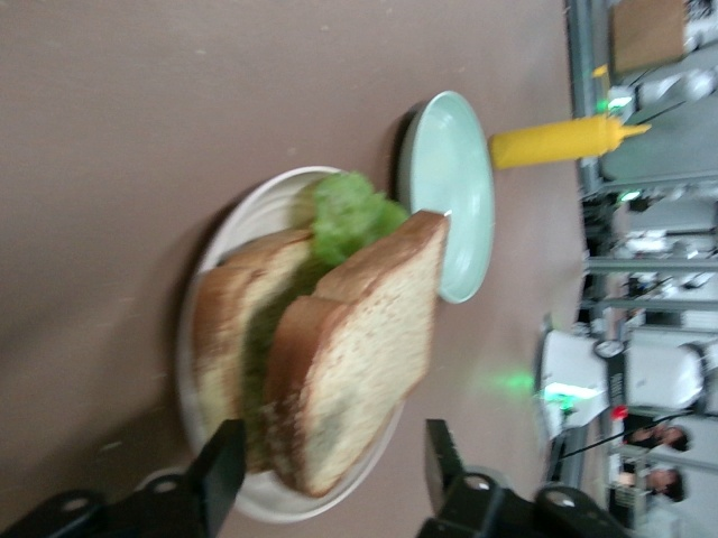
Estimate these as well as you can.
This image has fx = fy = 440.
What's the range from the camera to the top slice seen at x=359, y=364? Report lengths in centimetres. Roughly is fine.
19
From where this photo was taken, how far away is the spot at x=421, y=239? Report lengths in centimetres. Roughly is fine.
22
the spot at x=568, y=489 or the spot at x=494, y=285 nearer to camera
spot at x=568, y=489
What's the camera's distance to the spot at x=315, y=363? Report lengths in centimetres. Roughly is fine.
16
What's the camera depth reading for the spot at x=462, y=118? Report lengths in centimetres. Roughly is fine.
45
